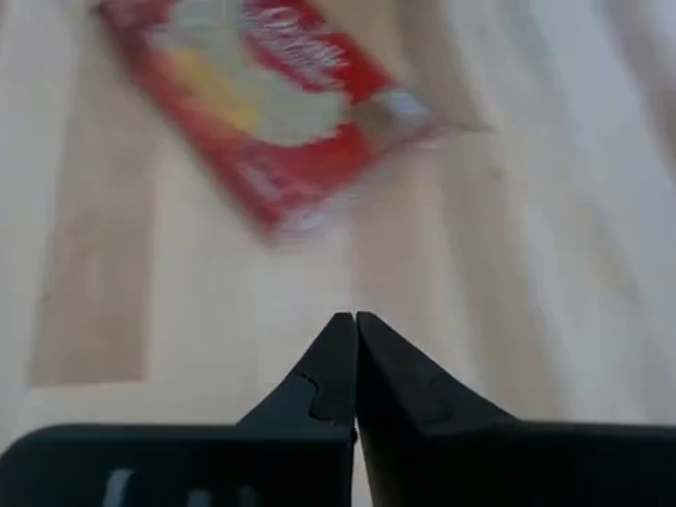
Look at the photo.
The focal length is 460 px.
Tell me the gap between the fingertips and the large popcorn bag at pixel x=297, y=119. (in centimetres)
approx. 14.1 centimetres
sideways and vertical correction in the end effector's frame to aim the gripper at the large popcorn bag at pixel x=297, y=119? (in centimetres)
1.4 centimetres left; 4.0 centimetres up
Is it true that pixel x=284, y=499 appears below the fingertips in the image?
yes
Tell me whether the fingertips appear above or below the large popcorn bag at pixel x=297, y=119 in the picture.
below
